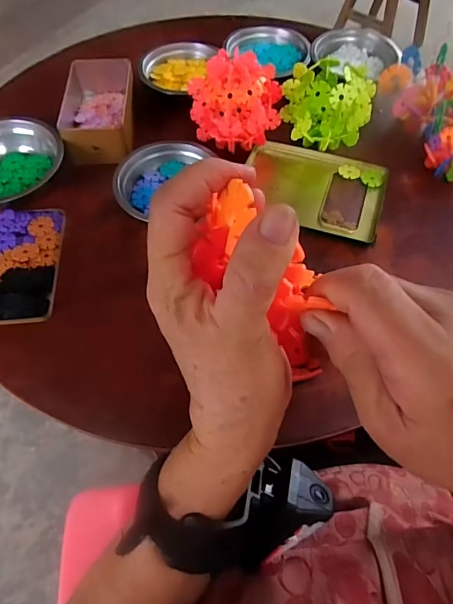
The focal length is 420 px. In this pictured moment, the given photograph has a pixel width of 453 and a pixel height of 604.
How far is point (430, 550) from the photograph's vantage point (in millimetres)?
243

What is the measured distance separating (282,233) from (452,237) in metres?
0.471

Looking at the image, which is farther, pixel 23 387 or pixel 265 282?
pixel 23 387

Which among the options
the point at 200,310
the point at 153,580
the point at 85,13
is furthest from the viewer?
the point at 85,13

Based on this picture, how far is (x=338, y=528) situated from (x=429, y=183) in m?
0.490

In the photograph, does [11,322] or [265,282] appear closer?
[265,282]

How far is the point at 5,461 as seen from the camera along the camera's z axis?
0.904 metres

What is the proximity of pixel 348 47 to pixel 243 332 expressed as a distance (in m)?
0.722

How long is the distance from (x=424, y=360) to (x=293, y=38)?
0.705 m

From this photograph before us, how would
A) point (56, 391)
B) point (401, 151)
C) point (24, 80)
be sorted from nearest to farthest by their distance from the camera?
point (56, 391), point (401, 151), point (24, 80)

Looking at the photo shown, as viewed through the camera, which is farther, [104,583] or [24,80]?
[24,80]

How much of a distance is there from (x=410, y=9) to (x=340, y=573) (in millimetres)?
1843

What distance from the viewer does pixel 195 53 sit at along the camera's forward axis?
26.42 inches

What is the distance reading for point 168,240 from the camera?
178 millimetres

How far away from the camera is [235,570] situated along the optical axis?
0.821ft

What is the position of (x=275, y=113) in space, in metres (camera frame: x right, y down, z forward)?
(0.069, -0.262, 0.587)

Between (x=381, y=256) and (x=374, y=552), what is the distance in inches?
14.77

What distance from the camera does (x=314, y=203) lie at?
56.8 centimetres

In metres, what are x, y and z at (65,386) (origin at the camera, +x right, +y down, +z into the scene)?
(-0.171, 0.090, 0.447)

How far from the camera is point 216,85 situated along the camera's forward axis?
1.746 feet

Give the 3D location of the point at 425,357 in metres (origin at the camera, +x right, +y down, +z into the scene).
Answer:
(0.068, 0.019, 0.145)

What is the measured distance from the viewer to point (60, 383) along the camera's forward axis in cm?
44.8

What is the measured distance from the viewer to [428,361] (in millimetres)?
144
